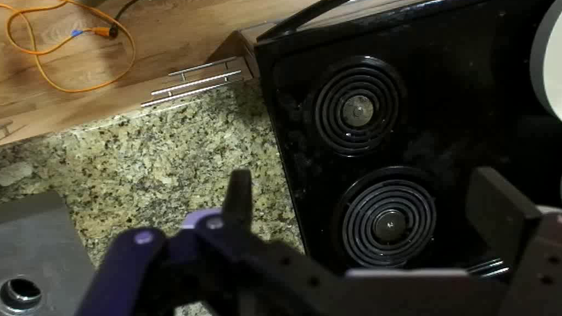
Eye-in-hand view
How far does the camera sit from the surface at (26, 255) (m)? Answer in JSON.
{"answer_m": 0.878}
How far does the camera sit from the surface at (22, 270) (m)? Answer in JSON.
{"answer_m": 0.891}
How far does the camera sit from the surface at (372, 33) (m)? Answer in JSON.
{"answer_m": 0.632}
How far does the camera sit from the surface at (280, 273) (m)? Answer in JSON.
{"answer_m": 0.088}
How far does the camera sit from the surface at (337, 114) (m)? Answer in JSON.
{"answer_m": 0.682}
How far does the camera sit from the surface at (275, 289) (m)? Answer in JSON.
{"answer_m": 0.086}
